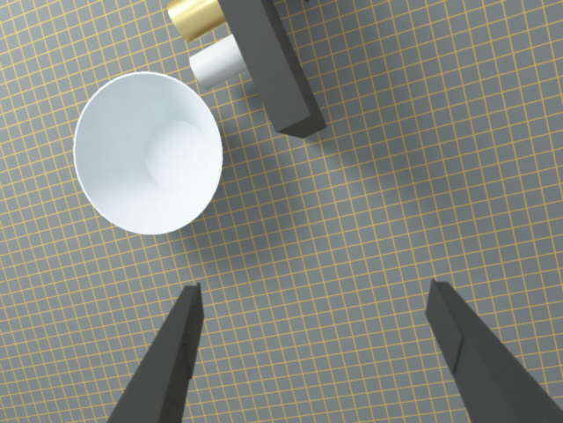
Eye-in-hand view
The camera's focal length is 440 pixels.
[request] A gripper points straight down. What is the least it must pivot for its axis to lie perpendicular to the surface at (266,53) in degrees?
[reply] 0
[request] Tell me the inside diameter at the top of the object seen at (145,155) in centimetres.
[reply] 14.3
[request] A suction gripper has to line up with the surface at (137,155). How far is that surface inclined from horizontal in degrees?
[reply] 57
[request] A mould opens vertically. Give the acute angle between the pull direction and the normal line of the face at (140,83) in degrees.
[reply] 65
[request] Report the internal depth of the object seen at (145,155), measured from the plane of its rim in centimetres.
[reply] 6.6
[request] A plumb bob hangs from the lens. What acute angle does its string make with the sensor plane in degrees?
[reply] 77
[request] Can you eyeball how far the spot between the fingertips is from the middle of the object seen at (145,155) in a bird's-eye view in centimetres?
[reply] 18.9
